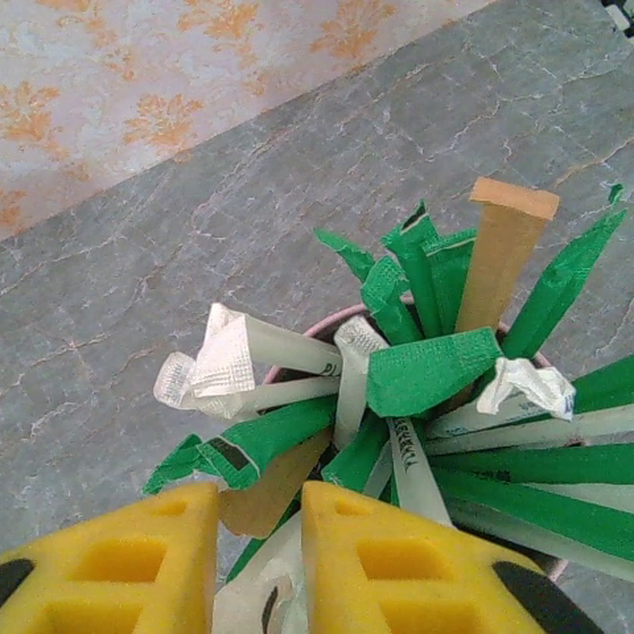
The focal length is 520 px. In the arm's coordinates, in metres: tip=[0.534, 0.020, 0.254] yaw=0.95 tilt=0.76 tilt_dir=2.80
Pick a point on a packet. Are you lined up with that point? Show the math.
Packet: at (258, 601)
Going straight down, the gripper lands at: (359, 470)
Error right in the image ~ -0.004 m
Error up in the image ~ -0.019 m
Image right, in the arm's axes = (cos(yaw), sin(yaw)) = (cos(0.95), sin(0.95)) = (0.582, 0.813)
Image up, in the arm's axes = (-sin(yaw), cos(yaw)) = (-0.813, 0.582)
Move = error right * image right + error up * image up = -0.004 * (0.582, 0.813) + (-0.019) * (-0.813, 0.582) = (0.013, -0.014) m
New position = tip + move = (0.534, 0.020) + (0.013, -0.014) = (0.547, 0.006) m
Distance to move = sqrt(0.013**2 + (-0.014)**2) = 0.019 m
Lined up (within 0.02 m)? 0.019 < 0.02, so yes
